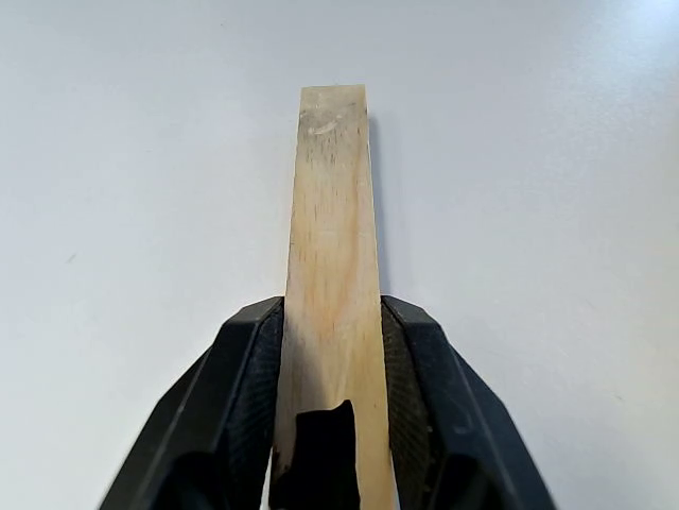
Prompt: What's the camera depth reading for the short crossbar seen at (x=333, y=192) in inches? Tell me briefly.
Response: Somewhere near 4.4 inches.

Prompt: Can you tell if the spot at (x=393, y=434) is more than 1 inch away from the camera?
Response: Yes.

Prompt: Say which is more distant from the camera: the spot at (x=324, y=259) or the spot at (x=440, y=240). Answer in a sentence.
Response: My answer is the spot at (x=440, y=240).

Prompt: Guess how far the spot at (x=414, y=194) is from the lens. (Unit: inches) Answer in a sentence.
Response: I'd say 5.2 inches.

Prompt: Which is further into the scene, the spot at (x=340, y=302) or the spot at (x=424, y=222)? Tell me briefly.
Response: Looks like the spot at (x=424, y=222).

Prompt: What depth does the camera see the spot at (x=225, y=182) at in inches? Tell me briefly.
Response: Close to 5.5 inches.

